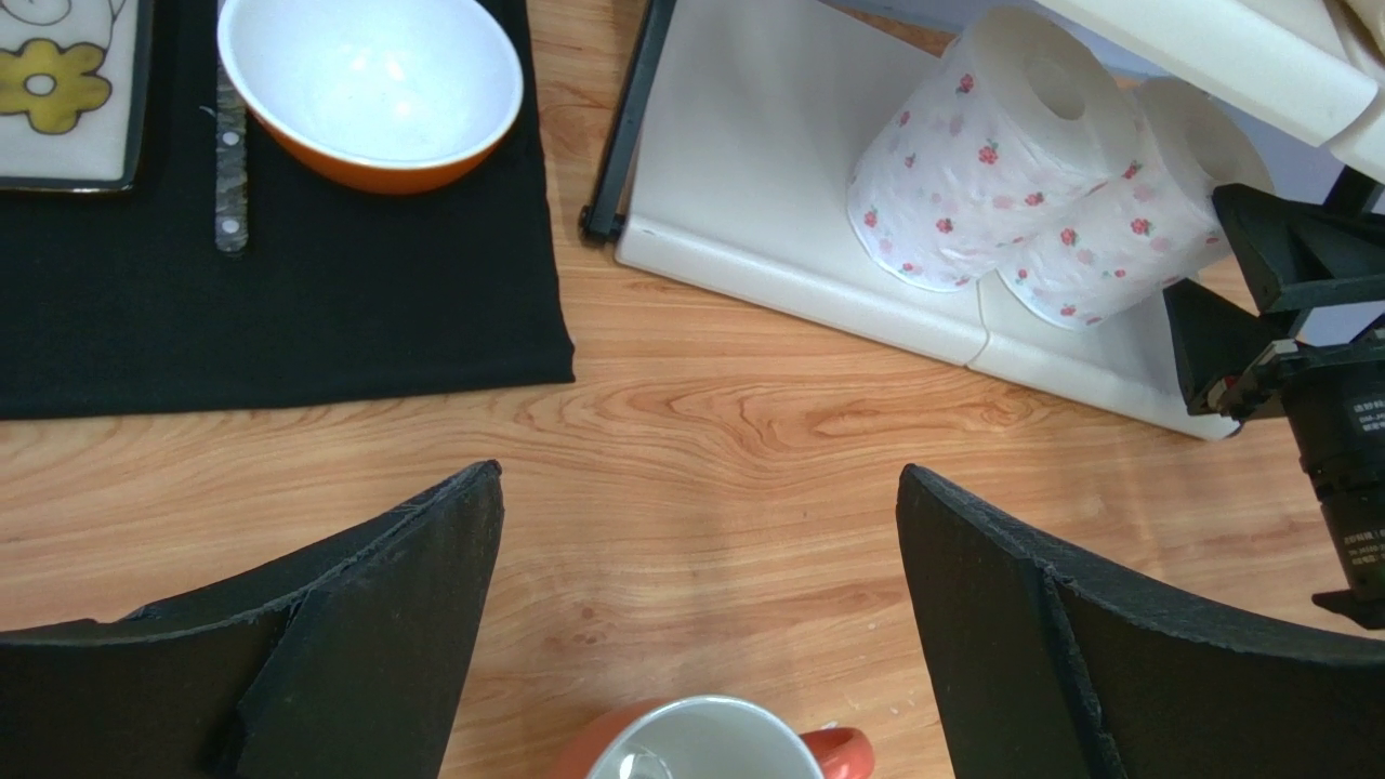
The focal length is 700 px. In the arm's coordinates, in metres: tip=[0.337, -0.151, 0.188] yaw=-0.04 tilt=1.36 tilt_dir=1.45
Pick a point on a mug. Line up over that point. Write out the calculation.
Mug: pixel (704, 737)
Where the gripper would land: (546, 615)
Gap right in the image ≈ 0.049 m
Gap up in the image ≈ -0.046 m
Image right, in the arm's axes = (cos(yaw), sin(yaw)) = (cos(-0.04), sin(-0.04)) = (0.999, -0.040)
Image up, in the arm's axes = (-sin(yaw), cos(yaw)) = (0.040, 0.999)
Move = gap right · image right + gap up · image up = 0.049 · (0.999, -0.040) + (-0.046) · (0.040, 0.999) = (0.047, -0.048) m
New position = tip + move = (0.337, -0.151) + (0.047, -0.048) = (0.384, -0.199) m
Distance to move = √(0.047² + (-0.048)²) = 0.067 m
Already lined up (within 0.02 m)? 0.067 ≥ 0.02, so no
